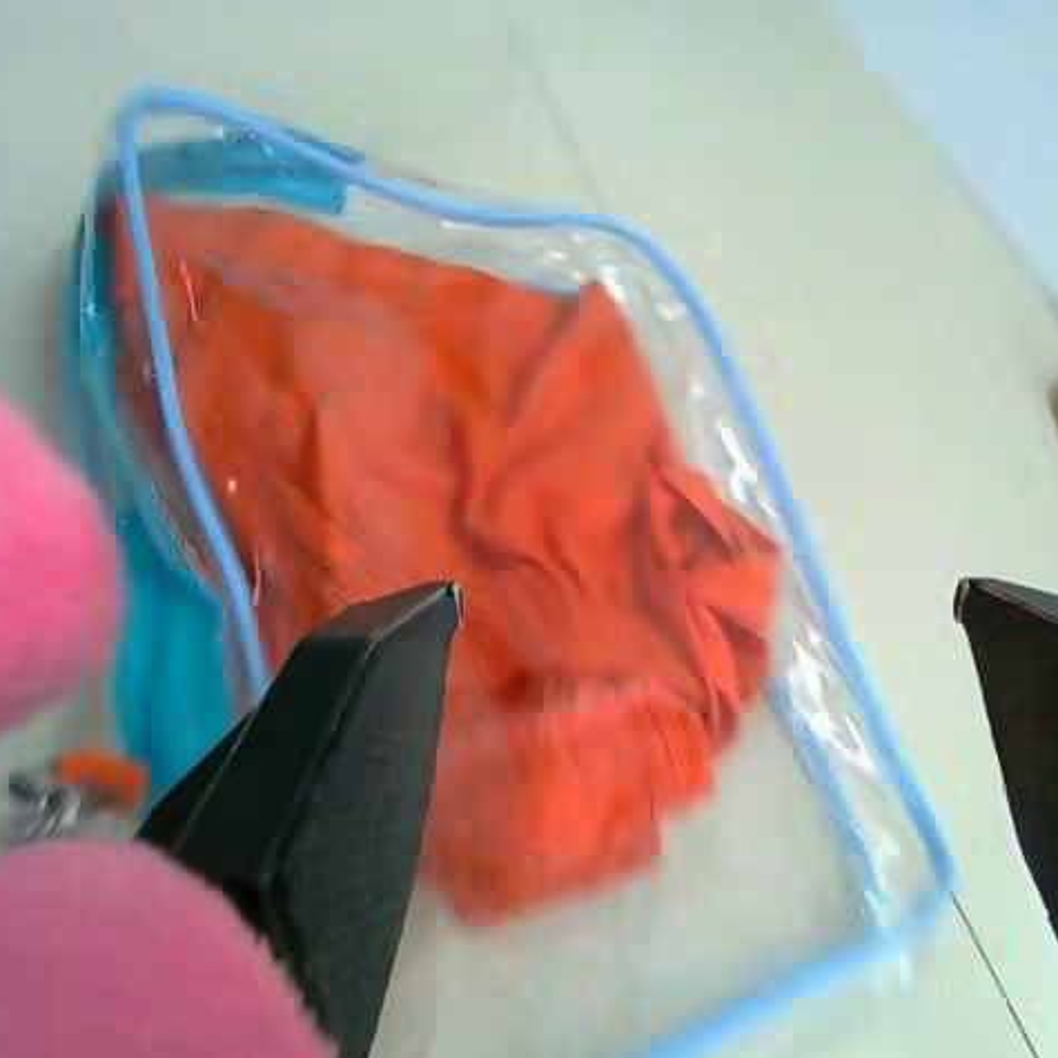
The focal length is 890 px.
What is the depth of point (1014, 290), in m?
0.588
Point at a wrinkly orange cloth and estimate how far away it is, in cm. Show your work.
Location: (406, 417)
Edges: (263, 210), (665, 815)
Size in the image = √((665 − 263)² + (815 − 210)²) = 726 px
Physical size ≈ 20.0 cm
Depth = focal length × physical size / size in the image = 890 × 20.0 / 726 = 24.5 cm
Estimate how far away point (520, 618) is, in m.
0.234
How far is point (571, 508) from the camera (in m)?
0.257
